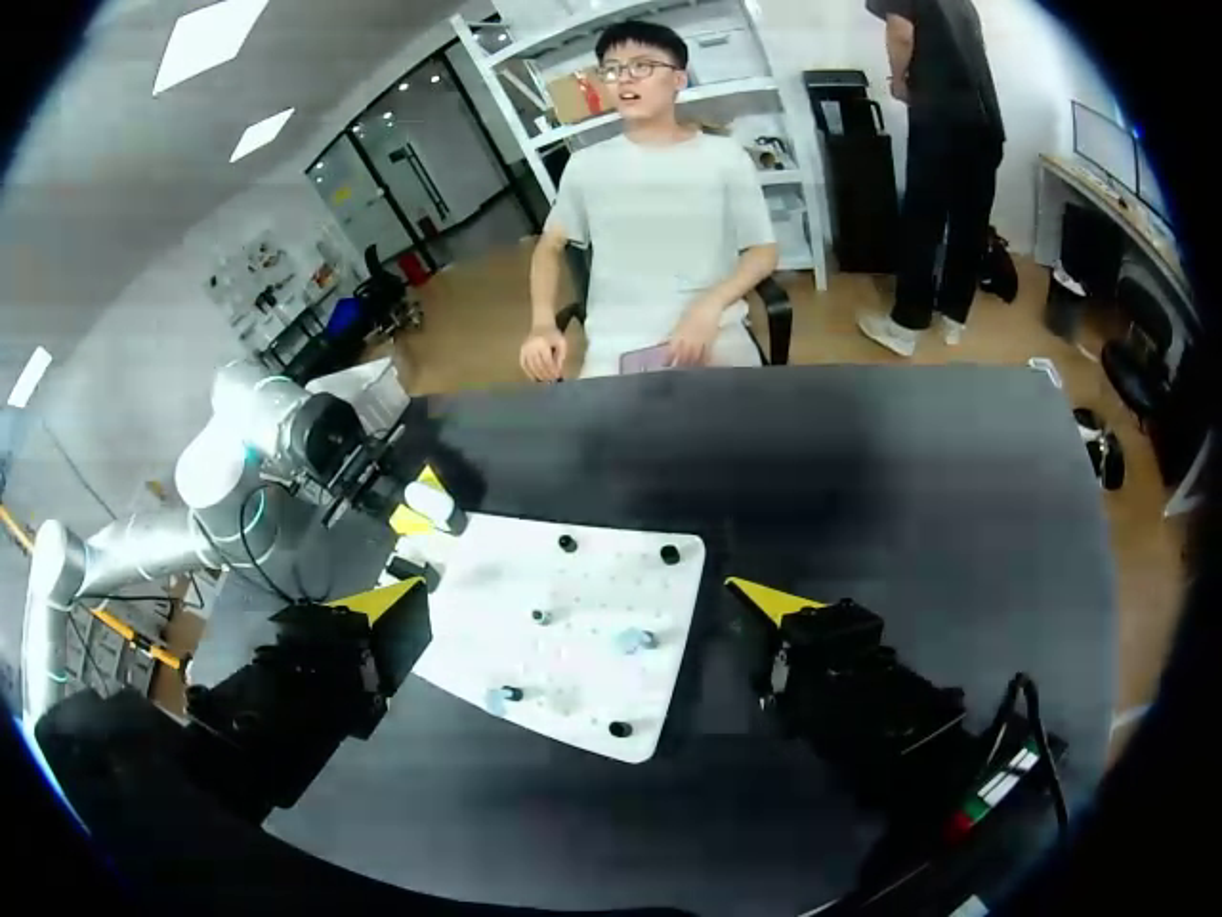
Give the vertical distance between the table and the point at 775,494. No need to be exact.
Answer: It's 0 centimeters up.
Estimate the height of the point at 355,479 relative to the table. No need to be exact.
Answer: Its height is 8 centimeters.
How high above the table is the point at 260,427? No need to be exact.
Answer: It's 18 centimeters up.
